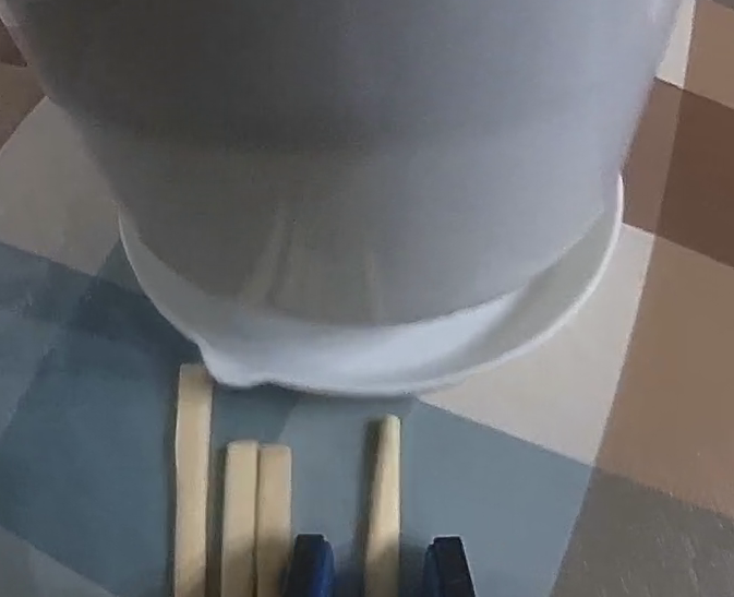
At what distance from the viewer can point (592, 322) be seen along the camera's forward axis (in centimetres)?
14.7

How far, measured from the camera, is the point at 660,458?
0.131 m

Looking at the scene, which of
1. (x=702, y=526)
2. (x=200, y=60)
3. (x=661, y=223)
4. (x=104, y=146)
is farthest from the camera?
(x=661, y=223)

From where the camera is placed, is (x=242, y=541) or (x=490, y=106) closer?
(x=490, y=106)

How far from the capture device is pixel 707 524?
4.84 inches

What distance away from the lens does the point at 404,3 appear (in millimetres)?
57

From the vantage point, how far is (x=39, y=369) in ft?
0.483

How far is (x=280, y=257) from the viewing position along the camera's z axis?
0.320 feet

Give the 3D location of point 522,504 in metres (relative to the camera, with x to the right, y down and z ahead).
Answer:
(0.031, 0.041, 0.128)

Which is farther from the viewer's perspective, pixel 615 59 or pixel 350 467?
pixel 350 467

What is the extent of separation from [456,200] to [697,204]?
0.359ft

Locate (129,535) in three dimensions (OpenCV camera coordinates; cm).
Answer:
(-5.0, 4.8, 12.7)

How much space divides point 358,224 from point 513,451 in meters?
0.068

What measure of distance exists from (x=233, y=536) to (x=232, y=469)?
0.54 inches

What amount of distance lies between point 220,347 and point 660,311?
10.0 cm

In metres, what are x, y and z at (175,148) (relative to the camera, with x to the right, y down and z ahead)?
(-0.023, -0.019, 0.078)

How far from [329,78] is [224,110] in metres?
0.013

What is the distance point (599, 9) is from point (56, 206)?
0.154 metres

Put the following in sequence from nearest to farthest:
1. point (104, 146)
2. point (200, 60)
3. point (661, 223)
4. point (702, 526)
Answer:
point (200, 60) < point (104, 146) < point (702, 526) < point (661, 223)

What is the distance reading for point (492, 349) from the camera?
0.133 metres

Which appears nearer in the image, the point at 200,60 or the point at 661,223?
the point at 200,60

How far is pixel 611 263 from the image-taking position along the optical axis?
0.509 feet

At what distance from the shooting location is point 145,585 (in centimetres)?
12.2
